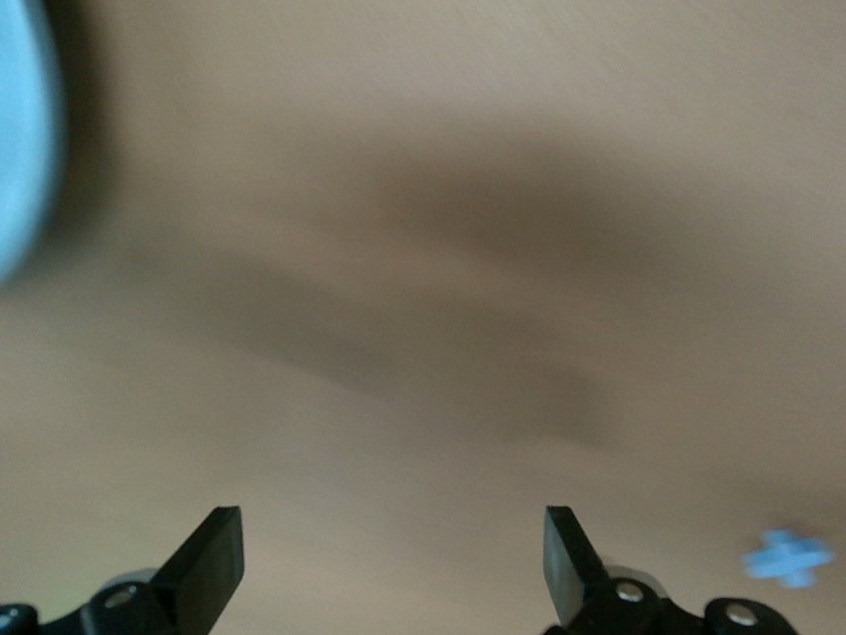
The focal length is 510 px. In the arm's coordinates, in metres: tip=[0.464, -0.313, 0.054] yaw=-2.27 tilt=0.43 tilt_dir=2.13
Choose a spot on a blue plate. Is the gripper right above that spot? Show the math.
Blue plate: at (31, 86)
Spot straight below the gripper: (421, 402)
Error right in the image ≈ -0.109 m
Error up in the image ≈ 0.125 m
Image right, in the arm's axes = (cos(yaw), sin(yaw)) = (cos(-2.27), sin(-2.27)) = (-0.644, -0.765)
Image up, in the arm's axes = (-sin(yaw), cos(yaw)) = (0.765, -0.644)
Move = error right * image right + error up * image up = -0.109 * (-0.644, -0.765) + 0.125 * (0.765, -0.644) = (0.166, 0.003) m
New position = tip + move = (0.464, -0.313) + (0.166, 0.003) = (0.630, -0.310) m
Distance to move = sqrt(0.166^2 + 0.003^2) = 0.166 m
Lined up (within 0.02 m)? 0.166 >= 0.02, so no
